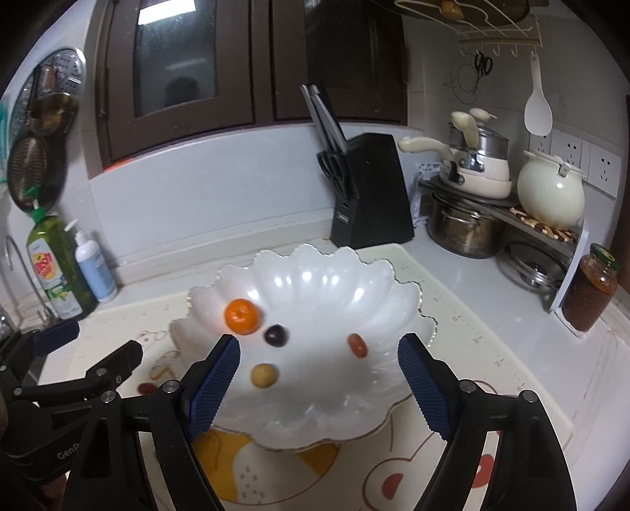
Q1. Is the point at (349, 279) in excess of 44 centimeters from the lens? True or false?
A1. false

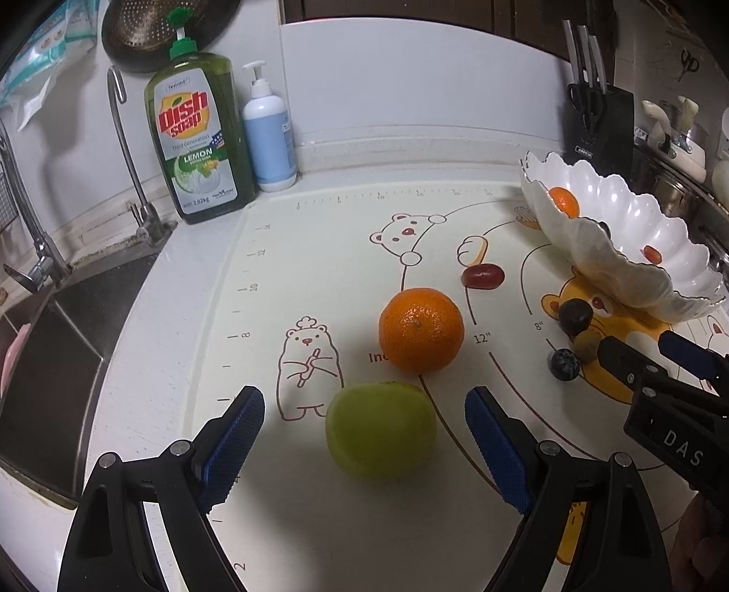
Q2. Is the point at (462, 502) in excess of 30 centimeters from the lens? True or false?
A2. false

